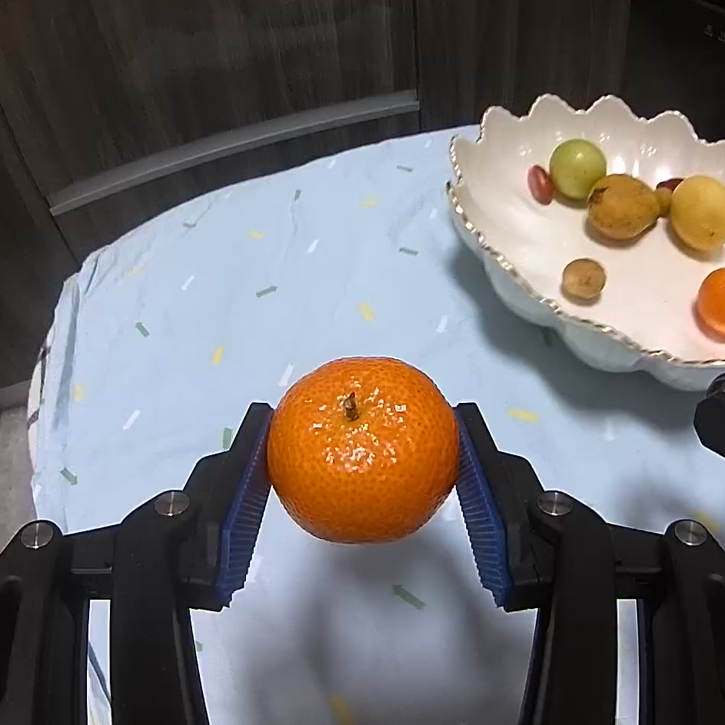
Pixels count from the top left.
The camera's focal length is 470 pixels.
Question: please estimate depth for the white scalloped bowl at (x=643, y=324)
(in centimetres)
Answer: I'd say 25.8 centimetres.

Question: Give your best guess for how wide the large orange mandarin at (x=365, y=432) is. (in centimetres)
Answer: I'd estimate 4.3 centimetres.

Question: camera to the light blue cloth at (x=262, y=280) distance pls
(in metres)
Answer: About 0.326 metres from the camera.

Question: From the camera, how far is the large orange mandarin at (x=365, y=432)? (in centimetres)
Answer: Around 9.5 centimetres.

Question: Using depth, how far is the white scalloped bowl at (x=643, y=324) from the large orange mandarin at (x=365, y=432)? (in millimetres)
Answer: About 240 millimetres.

